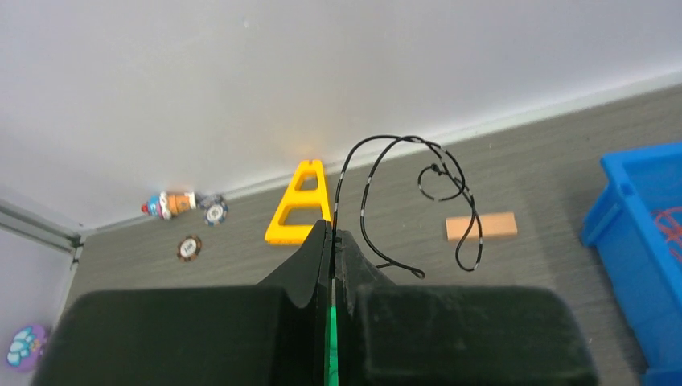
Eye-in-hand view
depth at point (105, 286)	0.522 m
Euclidean distance point (261, 19) to point (439, 162)	0.276 m
point (473, 44) depth estimate	0.380 m
straight-line distance point (154, 274) to point (635, 100)	0.686 m
point (261, 19)/point (635, 100) closer to camera	Point (261, 19)
